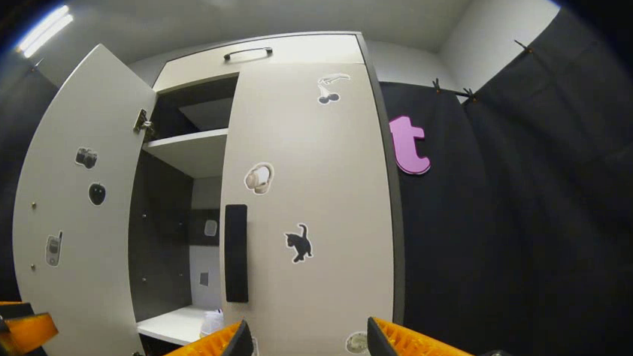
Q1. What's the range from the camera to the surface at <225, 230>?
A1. Approx. 0.292 m.

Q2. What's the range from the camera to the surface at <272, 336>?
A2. Approx. 0.278 m.

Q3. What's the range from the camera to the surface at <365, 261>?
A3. Approx. 0.316 m.

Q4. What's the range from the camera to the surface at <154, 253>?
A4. Approx. 0.452 m.

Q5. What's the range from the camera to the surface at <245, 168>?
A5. Approx. 0.369 m.

